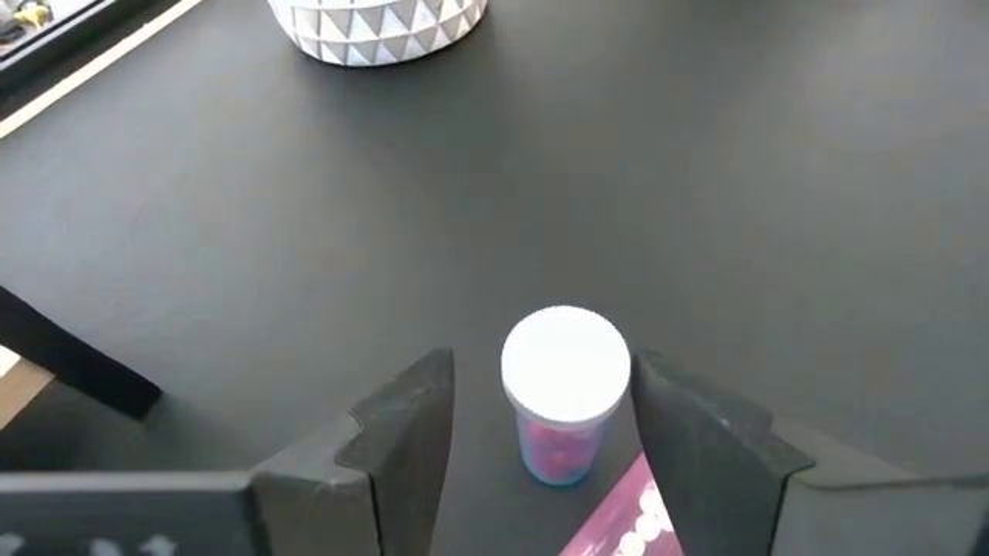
<question>As viewed from the wrist camera, by how much is the pink bottle seen at (621, 522) above or below the gripper's line, in mm? Roughly is fine. Tell me briefly.</question>
<answer>54mm down in the tool frame.</answer>
<question>Compute the distance between the fingertips and the white cap seen at (567, 377). I need it in mm. Roughly is fine. Tell me briefly.</question>
<answer>approx 9mm</answer>
<question>how far is the pink bottle seen at (621, 522) off the gripper centerline, left or right, in mm? Roughly is fine. Tell me briefly.</question>
<answer>Just about 24mm to the right.</answer>
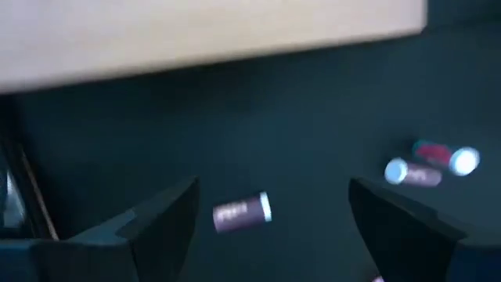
<question>As viewed from the wrist camera, by how much is the toppled maroon bottle seen at (243, 212) above or below the gripper's line, in mm? Roughly is fine. Tell me briefly.</question>
<answer>114mm down in the tool frame.</answer>
<question>how far is the toppled maroon bottle seen at (243, 212) off the gripper centerline, left or right, in mm? Roughly is fine. Tell me briefly.</question>
<answer>Just about 21mm to the left.</answer>
